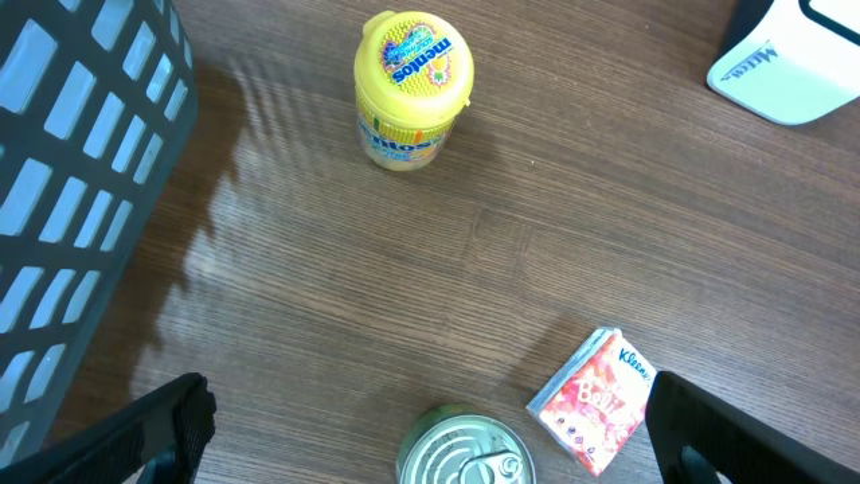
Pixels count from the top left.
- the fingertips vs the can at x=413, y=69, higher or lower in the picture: lower
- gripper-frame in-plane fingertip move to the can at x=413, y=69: left: 0.01 m / up: 0.06 m
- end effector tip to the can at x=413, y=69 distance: 0.15 m
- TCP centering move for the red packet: right: 0.09 m / down: 0.12 m
